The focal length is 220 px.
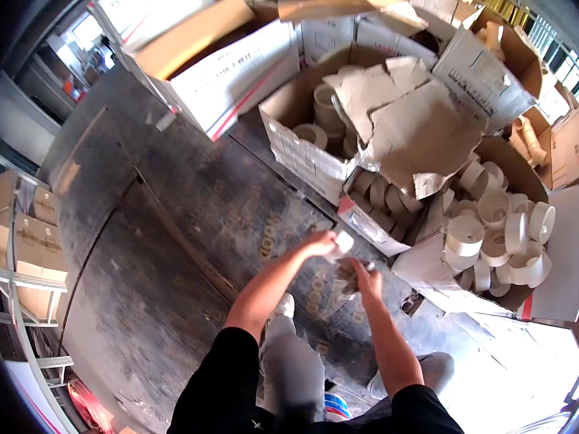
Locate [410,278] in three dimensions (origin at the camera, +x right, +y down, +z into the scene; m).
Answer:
(0.422, 0.221, 0.673)

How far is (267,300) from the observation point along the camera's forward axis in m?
0.41

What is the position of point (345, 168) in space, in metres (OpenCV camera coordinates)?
(0.148, -0.129, 0.565)

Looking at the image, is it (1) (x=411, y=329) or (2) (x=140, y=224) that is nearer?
(1) (x=411, y=329)

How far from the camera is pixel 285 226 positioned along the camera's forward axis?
898mm

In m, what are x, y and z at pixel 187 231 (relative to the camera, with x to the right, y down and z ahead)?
(-0.474, 0.066, 0.950)

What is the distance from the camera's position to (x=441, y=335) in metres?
0.66

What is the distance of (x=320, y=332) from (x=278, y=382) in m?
0.47

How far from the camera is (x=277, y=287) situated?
439mm

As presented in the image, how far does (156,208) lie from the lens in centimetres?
100.4

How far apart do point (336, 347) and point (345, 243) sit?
43.4 cm

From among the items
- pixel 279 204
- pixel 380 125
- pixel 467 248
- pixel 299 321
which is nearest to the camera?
pixel 467 248

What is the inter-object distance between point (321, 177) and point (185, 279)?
2.369 feet

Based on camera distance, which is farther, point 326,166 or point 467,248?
point 326,166

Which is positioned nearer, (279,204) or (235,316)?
(235,316)

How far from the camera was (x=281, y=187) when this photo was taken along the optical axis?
93.8 cm

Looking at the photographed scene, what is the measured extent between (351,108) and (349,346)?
2.686 feet

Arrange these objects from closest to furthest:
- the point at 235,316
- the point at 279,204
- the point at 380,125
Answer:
the point at 235,316 < the point at 380,125 < the point at 279,204

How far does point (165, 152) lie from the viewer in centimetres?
106.9

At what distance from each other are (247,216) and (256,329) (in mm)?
597

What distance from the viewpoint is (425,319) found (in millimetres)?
698

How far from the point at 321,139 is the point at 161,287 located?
3.174 feet

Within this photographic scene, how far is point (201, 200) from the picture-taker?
38.04 inches
